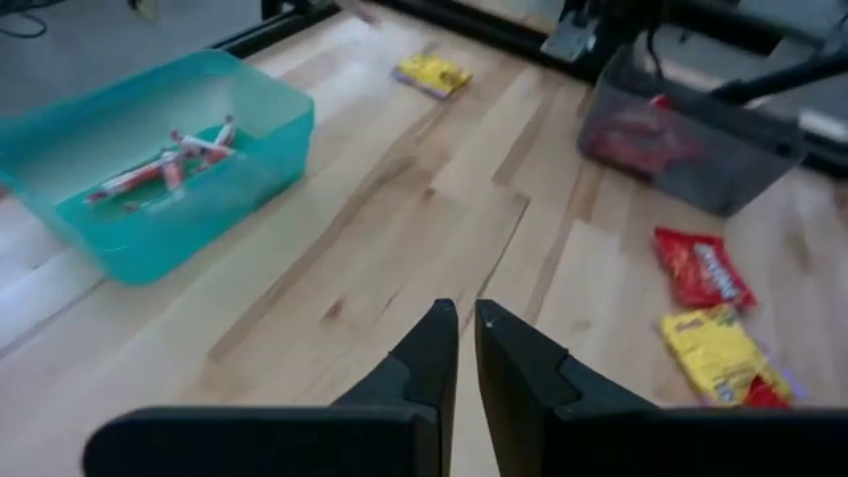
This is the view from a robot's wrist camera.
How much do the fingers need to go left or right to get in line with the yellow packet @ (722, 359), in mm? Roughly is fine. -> 196 right
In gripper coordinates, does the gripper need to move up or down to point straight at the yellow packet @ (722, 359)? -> down
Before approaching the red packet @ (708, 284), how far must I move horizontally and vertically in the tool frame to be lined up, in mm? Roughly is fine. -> 224 right, 99 down
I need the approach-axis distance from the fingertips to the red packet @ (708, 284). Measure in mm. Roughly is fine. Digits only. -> 227
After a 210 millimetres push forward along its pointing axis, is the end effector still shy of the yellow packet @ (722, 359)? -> No.
